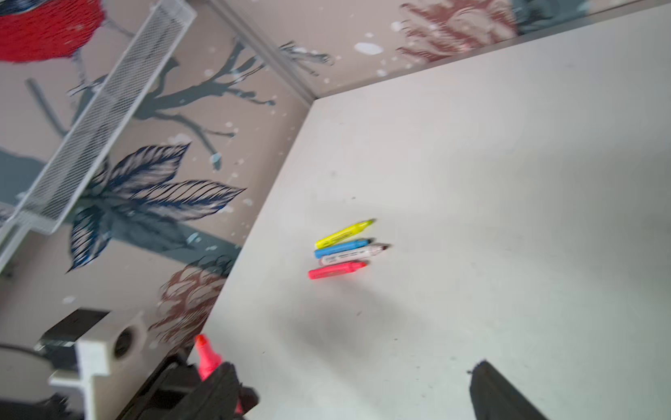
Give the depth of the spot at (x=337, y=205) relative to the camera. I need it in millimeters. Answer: ~513 millimeters.
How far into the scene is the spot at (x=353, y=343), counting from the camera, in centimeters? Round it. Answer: ~36 centimeters.
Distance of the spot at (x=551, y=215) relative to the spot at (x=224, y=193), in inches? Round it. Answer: ~27 inches.
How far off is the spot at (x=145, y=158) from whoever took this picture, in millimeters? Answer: ~634 millimeters.
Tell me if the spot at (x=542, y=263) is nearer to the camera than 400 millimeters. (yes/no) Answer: Yes.
